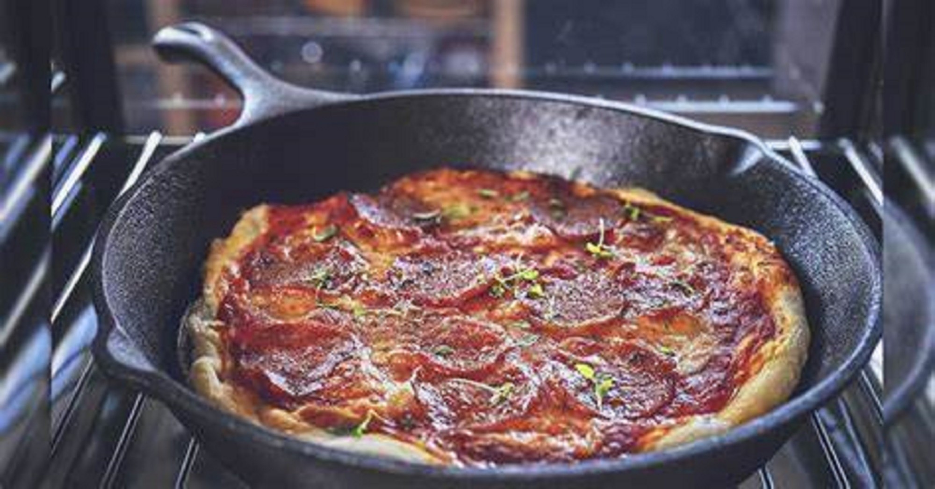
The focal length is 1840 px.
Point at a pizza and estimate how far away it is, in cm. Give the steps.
Position in the image: (492, 322)
Endpoints: (189, 318), (806, 327)
Size in the image = sqrt((806 - 189)^2 + (327 - 318)^2) = 617 px
Physical size ≈ 24.1 cm
Depth = focal length * physical size / size in the image = 1840 * 24.1 / 617 = 71.9 cm
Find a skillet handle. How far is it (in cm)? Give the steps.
Position in the image: (236, 71)
Endpoints: (160, 30), (352, 97)
Size in the image = sqrt((352 - 160)^2 + (97 - 30)^2) = 203 px
Physical size ≈ 9.0 cm
Depth = focal length * physical size / size in the image = 1840 * 9.0 / 203 = 81.6 cm
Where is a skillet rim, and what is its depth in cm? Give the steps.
Position in the image: (557, 469)
Endpoints: (103, 323), (877, 318)
Size in the image = sqrt((877 - 103)^2 + (323 - 318)^2) = 774 px
Physical size ≈ 25.0 cm
Depth = focal length * physical size / size in the image = 1840 * 25.0 / 774 = 59.4 cm
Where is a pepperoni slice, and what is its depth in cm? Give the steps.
Position in the image: (301, 360)
Endpoints: (232, 348), (374, 384)
Size in the image = sqrt((374 - 232)^2 + (384 - 348)^2) = 146 px
Physical size ≈ 5.5 cm
Depth = focal length * physical size / size in the image = 1840 * 5.5 / 146 = 69.3 cm
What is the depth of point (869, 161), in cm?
82.8
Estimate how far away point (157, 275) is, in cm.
73.7
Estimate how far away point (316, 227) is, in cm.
79.0
